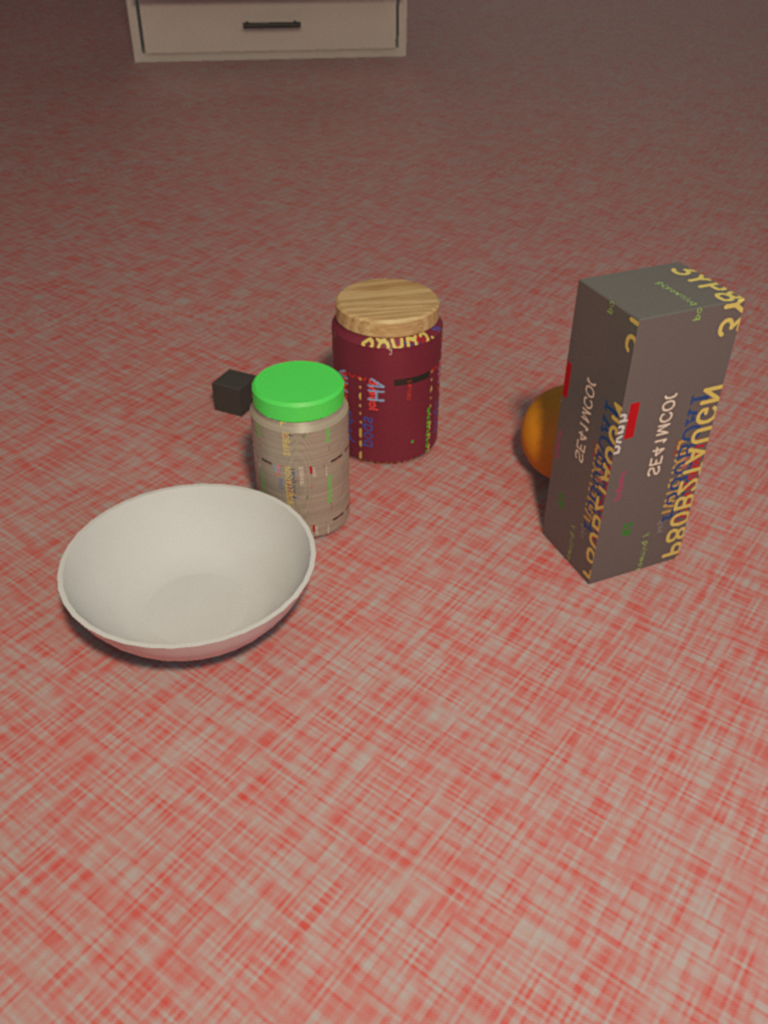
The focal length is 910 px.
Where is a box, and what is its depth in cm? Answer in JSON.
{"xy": [636, 415], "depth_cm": 55.0}
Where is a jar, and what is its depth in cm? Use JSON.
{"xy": [389, 367], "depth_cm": 68.2}
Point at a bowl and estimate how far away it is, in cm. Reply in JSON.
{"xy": [187, 570], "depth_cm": 62.8}
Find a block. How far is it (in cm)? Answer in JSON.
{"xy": [233, 392], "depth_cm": 78.6}
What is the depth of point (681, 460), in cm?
59.0
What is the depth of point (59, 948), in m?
0.422
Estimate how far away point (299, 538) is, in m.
0.603
